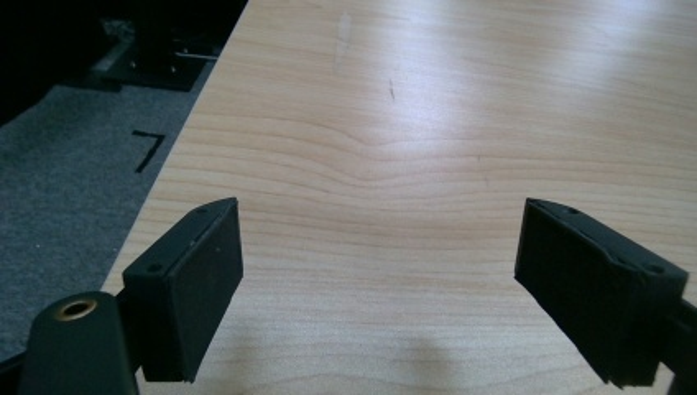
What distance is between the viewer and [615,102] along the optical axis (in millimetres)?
243

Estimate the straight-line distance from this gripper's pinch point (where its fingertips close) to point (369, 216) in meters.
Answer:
0.040

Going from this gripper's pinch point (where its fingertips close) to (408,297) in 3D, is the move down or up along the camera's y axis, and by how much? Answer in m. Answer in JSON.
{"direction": "down", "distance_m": 0.029}

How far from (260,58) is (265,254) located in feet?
0.464

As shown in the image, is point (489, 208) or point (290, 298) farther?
point (489, 208)

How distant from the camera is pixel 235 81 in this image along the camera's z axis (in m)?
0.204

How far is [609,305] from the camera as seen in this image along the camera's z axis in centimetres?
7.0

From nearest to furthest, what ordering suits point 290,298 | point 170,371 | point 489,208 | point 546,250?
point 170,371, point 546,250, point 290,298, point 489,208

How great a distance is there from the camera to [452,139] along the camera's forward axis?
7.67 inches

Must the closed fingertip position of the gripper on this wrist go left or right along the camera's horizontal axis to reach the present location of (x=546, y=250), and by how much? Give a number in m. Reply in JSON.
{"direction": "right", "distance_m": 0.040}

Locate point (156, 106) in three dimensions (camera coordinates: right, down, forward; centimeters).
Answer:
(-62.5, -29.9, 115.7)

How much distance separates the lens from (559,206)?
3.63 inches

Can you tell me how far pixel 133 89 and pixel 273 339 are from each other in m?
1.355

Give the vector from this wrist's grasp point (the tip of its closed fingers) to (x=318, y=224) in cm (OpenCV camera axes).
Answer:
(-2.2, 0.4, 3.4)

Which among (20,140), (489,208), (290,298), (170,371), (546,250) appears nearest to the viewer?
(170,371)

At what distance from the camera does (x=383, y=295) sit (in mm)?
131

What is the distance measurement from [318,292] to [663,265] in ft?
0.314

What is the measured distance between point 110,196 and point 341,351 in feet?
3.314

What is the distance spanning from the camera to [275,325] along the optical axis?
0.119 meters

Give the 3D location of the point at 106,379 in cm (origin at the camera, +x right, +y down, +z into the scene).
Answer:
(-3.2, 2.4, 4.7)

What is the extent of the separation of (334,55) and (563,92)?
0.158m

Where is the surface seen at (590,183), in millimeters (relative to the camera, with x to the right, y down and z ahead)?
(126, -7, 185)

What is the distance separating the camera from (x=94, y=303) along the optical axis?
0.062m

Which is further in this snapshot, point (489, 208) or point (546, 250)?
point (489, 208)

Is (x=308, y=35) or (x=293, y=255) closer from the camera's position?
(x=293, y=255)

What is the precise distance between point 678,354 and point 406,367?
0.071 meters

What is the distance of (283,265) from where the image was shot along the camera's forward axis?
13.3 centimetres
